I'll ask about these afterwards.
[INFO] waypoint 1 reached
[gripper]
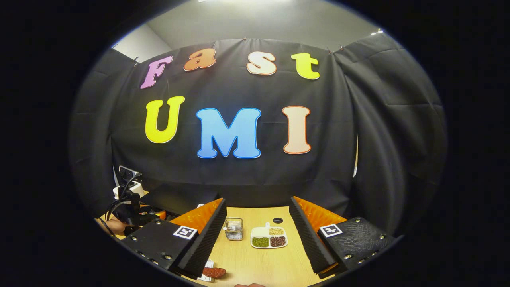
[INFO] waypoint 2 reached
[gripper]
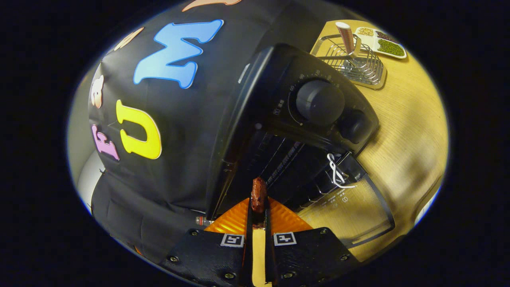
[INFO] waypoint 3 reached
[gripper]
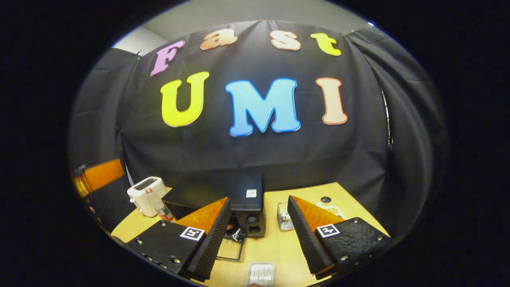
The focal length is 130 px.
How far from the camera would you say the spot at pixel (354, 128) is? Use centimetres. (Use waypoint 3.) 58.2
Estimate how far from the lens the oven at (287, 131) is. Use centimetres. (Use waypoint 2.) 10.6
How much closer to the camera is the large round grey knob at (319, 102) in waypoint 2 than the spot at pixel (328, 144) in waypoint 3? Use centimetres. 53.1
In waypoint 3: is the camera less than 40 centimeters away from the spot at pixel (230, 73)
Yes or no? no
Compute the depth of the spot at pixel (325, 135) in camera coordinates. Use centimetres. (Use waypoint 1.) 68.6
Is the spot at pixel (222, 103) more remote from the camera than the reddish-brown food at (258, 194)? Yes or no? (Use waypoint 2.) yes
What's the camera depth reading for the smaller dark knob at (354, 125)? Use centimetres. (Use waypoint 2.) 9.9
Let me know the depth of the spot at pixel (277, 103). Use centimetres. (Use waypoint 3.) 58.3
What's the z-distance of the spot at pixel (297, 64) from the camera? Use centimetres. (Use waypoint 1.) 65.9
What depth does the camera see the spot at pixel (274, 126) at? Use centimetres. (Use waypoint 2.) 10.0
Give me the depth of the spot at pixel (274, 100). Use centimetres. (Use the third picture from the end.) 67.6
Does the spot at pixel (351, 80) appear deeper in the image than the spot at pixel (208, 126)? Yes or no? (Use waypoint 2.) no
